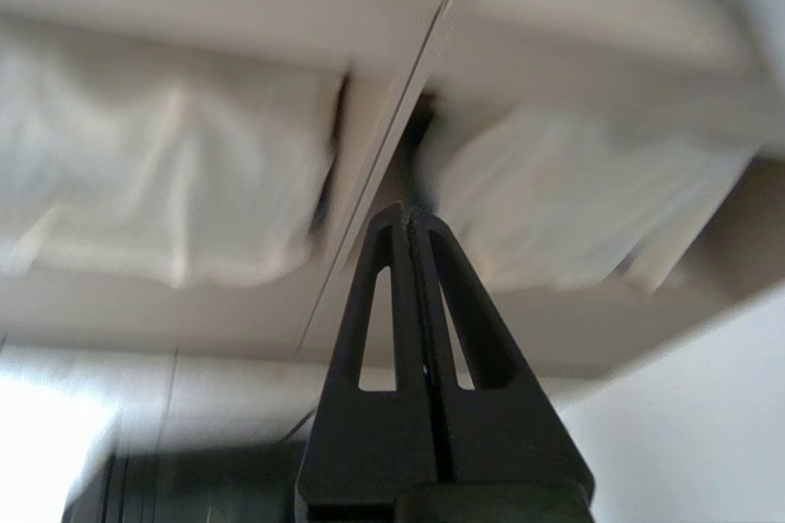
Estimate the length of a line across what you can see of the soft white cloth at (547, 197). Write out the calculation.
Actual size ≈ 47.2 cm
Endpoints: (431, 197), (723, 197)
Size in pixels = 723 − 431 = 292 px
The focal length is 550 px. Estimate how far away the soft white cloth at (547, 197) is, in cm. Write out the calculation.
Distance from the camera = focal length × actual size ÷ size in pixels = 550 × 47.2 ÷ 292 = 88.9 cm
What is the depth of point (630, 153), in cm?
81.3
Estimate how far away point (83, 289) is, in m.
0.880
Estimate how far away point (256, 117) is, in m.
0.752
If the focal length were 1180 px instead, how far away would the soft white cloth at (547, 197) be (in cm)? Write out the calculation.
Distance from the camera = focal length × actual size ÷ size in pixels = 1180 × 47.2 ÷ 292 = 190.7 cm
